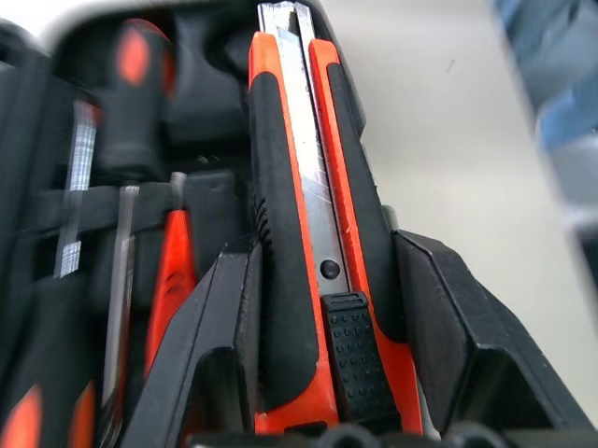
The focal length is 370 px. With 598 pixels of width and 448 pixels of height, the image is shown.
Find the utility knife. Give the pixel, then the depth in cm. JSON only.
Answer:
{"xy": [312, 234], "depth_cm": 9.6}

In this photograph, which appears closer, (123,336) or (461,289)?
(461,289)

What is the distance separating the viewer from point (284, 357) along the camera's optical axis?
0.250 feet

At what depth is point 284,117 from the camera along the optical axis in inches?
4.11

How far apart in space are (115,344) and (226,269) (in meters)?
0.070

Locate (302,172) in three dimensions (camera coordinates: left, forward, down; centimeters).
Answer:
(0.0, 10.3, -1.5)

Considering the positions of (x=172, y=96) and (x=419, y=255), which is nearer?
(x=419, y=255)

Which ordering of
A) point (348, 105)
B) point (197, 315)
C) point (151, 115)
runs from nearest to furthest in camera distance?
1. point (197, 315)
2. point (348, 105)
3. point (151, 115)

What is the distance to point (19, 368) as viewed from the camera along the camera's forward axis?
0.113m

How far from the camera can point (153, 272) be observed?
13.0 centimetres

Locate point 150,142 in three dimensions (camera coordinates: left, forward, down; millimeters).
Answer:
(60, 149, -33)

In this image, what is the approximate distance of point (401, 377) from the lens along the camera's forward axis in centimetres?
7.8

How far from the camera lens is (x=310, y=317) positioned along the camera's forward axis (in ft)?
0.259

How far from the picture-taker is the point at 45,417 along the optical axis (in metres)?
0.107

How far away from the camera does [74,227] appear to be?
134 mm

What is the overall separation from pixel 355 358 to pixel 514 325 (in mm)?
31

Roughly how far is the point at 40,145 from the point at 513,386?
176 millimetres

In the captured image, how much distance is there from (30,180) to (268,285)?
11.7 cm
